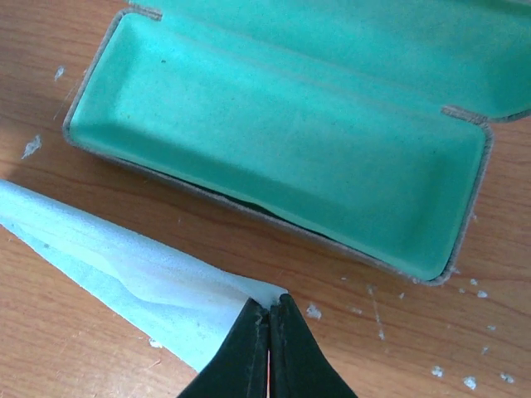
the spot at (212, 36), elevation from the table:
15 millimeters
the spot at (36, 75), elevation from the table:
0 millimeters
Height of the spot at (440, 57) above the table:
39 millimeters
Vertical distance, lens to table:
139 millimeters
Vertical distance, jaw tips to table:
40 millimeters
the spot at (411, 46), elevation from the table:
40 millimeters
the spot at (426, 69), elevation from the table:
32 millimeters
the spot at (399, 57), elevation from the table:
34 millimeters
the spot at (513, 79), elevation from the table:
40 millimeters
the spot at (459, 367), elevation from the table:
0 millimeters
